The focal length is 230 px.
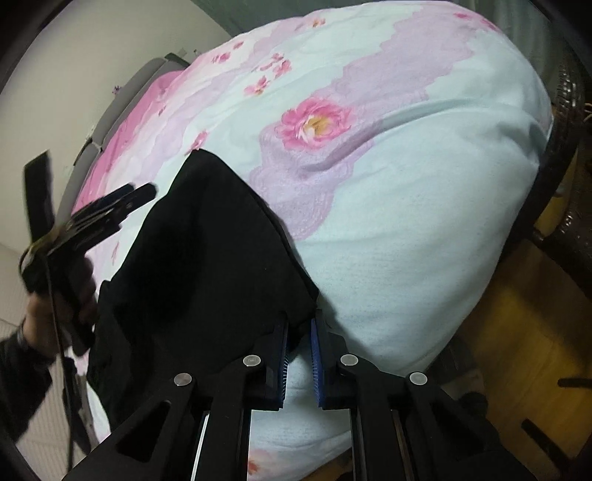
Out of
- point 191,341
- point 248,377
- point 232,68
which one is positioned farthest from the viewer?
point 232,68

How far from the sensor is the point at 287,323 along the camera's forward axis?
11.2 cm

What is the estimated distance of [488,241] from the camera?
4.21 inches

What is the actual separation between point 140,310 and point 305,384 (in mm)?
220

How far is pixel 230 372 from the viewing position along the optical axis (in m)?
0.069

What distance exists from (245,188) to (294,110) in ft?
0.358

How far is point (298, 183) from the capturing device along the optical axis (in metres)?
0.186

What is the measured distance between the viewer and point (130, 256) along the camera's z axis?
267mm

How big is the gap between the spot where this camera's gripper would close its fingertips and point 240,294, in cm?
5.4

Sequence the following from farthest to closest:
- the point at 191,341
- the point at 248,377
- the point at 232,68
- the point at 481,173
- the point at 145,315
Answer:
the point at 232,68, the point at 145,315, the point at 191,341, the point at 481,173, the point at 248,377

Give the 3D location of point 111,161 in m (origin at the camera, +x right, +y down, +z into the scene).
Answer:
(-1.085, -0.536, 0.912)

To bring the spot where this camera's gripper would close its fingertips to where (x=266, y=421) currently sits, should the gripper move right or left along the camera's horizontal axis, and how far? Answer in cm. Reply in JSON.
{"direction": "left", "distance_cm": 2.2}

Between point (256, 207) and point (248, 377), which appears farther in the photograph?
point (256, 207)

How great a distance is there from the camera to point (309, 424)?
0.386 ft

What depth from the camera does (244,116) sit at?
263mm

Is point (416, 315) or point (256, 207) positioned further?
point (256, 207)

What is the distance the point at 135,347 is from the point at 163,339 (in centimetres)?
6.0

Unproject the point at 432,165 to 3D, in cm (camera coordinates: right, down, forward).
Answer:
(9.1, -5.9, 12.3)

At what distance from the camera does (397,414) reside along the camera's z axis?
6.2 cm

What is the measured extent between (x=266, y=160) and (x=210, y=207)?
0.242 ft

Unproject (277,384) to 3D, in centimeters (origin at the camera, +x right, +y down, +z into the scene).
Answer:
(-0.7, 4.6, 7.0)

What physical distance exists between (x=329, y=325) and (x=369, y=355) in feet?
0.100

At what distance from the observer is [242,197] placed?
7.89 inches

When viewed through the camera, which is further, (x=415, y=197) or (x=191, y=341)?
(x=191, y=341)

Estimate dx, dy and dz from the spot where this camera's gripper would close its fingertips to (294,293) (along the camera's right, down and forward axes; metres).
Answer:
(-0.003, -0.012, 0.009)

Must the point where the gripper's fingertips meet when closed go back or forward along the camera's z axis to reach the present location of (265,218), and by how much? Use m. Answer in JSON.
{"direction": "forward", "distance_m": 0.047}

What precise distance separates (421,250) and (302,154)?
13.6 cm
